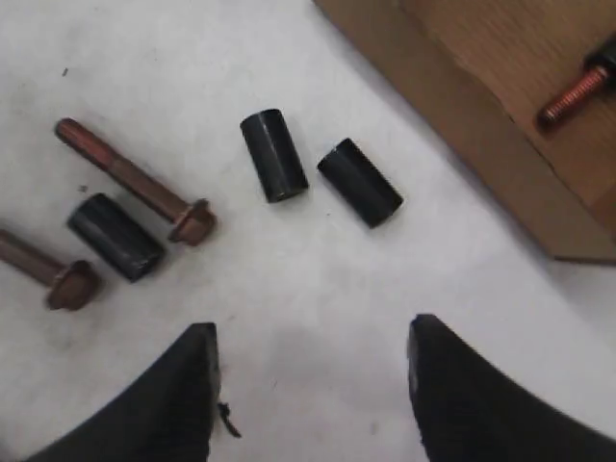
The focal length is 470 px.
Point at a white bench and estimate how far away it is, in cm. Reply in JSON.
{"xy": [290, 279], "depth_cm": 20.3}
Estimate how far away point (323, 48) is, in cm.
21.6
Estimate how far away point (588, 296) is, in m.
0.199
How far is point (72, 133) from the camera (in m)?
0.202
